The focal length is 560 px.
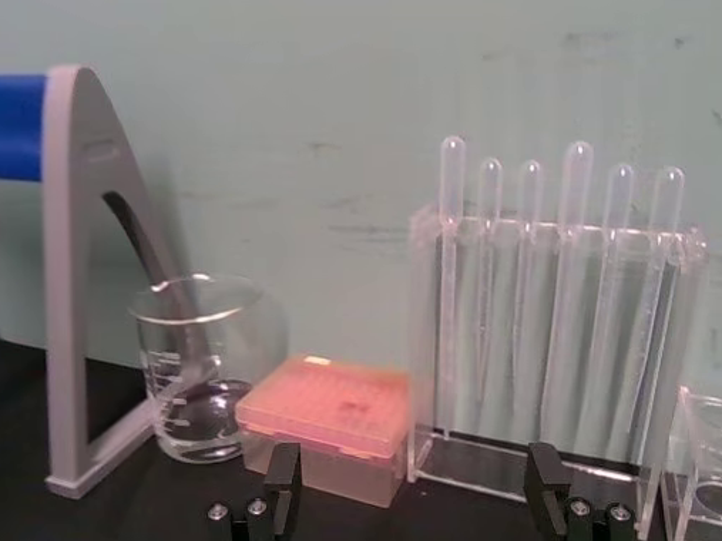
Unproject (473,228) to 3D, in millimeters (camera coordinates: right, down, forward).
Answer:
(71, -26, 352)

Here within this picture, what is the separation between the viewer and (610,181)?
1.102 feet

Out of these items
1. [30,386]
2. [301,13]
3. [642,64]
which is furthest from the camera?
[30,386]

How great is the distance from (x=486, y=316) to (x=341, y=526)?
17.1cm

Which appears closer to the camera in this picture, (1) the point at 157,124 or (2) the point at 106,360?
(1) the point at 157,124

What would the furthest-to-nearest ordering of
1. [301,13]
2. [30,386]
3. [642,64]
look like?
1. [30,386]
2. [301,13]
3. [642,64]

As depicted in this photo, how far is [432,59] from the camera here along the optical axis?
0.358 metres

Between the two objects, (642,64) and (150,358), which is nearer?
(642,64)

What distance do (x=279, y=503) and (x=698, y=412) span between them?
308 mm

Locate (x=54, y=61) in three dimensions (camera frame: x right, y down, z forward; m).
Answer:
(-0.252, -0.172, 0.475)

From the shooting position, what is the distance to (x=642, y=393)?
376mm

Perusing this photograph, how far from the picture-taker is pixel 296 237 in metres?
0.441

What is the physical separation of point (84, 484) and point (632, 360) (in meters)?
0.382

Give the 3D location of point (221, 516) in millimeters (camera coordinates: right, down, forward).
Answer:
(-34, 60, 136)

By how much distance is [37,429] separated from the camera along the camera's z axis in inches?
18.14

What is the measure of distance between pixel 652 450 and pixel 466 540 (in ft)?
0.428

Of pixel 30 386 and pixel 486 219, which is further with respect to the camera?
pixel 30 386

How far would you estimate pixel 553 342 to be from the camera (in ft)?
1.261

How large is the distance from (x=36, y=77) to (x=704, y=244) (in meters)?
0.435

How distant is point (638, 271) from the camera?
34.8cm

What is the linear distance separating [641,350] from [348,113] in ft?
0.845

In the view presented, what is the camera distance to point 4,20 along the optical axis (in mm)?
480

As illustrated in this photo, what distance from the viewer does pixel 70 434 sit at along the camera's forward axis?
378 mm
